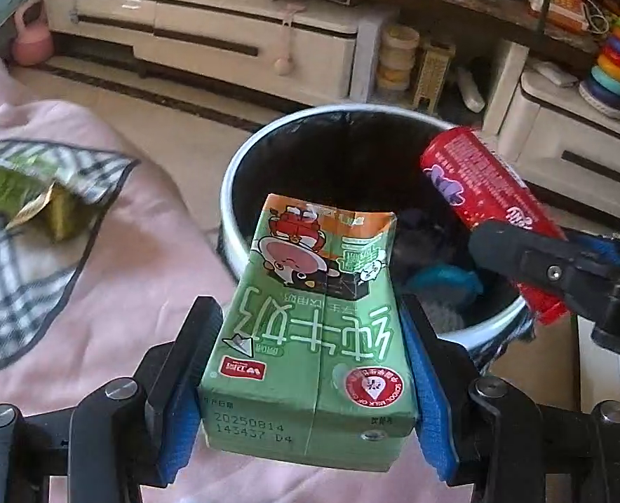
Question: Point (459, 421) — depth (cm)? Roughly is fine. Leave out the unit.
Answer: 8

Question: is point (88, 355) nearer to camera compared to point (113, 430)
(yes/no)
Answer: No.

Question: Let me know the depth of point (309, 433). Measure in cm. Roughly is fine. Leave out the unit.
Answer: 9

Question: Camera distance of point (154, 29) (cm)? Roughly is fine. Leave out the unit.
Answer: 108

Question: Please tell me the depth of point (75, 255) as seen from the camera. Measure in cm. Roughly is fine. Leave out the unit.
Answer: 23

